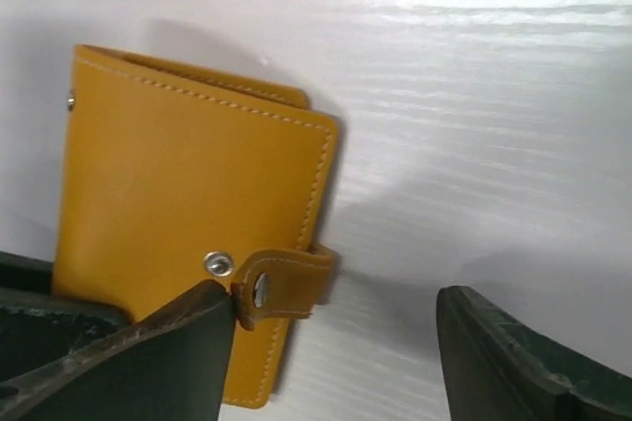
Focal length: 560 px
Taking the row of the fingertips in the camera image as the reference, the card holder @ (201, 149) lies above it.
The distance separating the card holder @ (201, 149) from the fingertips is 56 mm.
